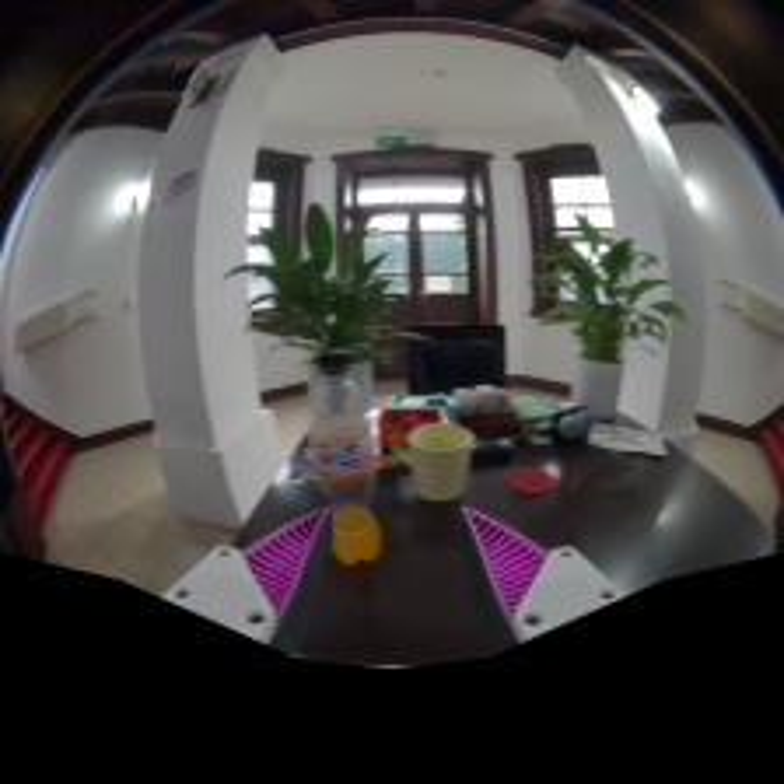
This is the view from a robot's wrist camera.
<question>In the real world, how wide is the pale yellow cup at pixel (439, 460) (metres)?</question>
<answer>0.081 m</answer>
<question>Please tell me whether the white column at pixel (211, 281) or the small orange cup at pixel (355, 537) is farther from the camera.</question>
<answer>The white column</answer>
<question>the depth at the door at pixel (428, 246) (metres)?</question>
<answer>3.304 m</answer>
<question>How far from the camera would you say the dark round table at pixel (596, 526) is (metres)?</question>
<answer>0.352 m</answer>
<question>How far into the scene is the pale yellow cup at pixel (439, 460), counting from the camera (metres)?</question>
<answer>0.414 m</answer>
